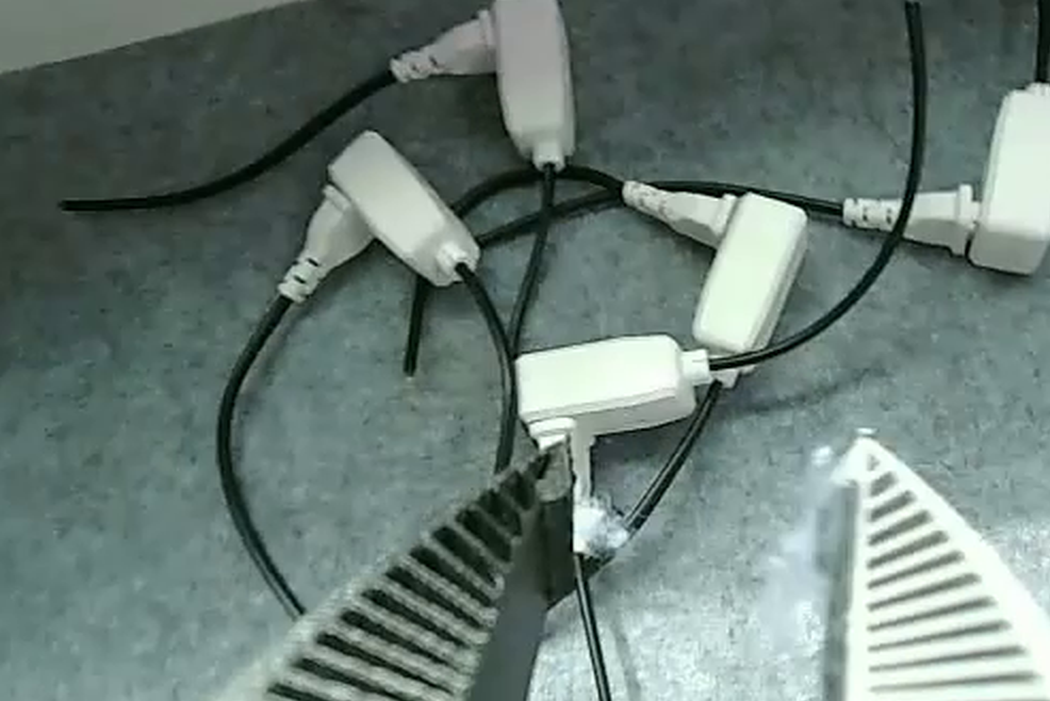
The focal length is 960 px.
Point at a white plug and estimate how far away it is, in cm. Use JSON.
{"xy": [403, 212], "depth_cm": 29.9}
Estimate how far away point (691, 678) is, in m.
0.278
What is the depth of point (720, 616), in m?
0.282
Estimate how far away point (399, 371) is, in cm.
31.3
